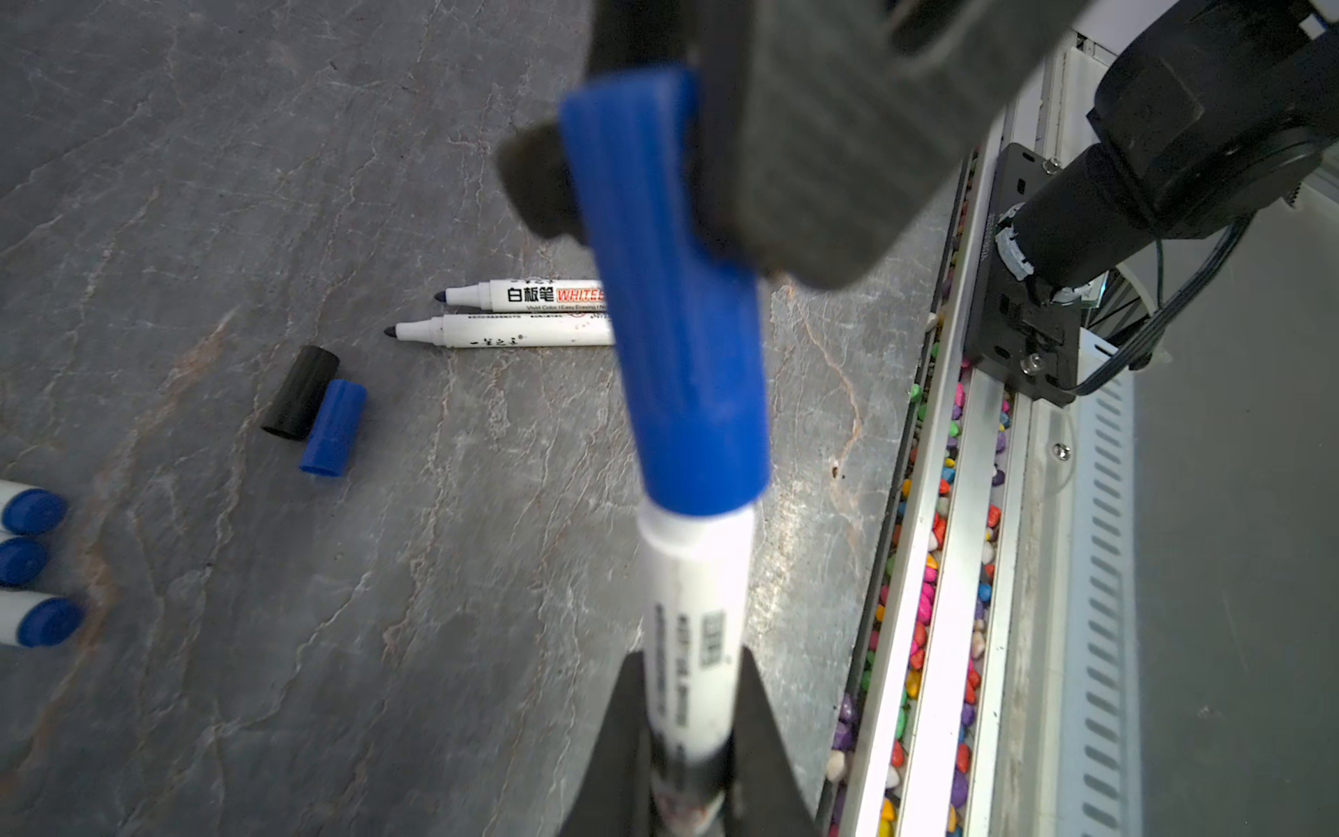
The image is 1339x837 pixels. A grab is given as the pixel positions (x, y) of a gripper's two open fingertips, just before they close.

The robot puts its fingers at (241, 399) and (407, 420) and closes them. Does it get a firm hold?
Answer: Yes

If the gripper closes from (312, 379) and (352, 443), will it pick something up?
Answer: No

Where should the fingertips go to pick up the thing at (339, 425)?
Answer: [[253, 407], [393, 421]]

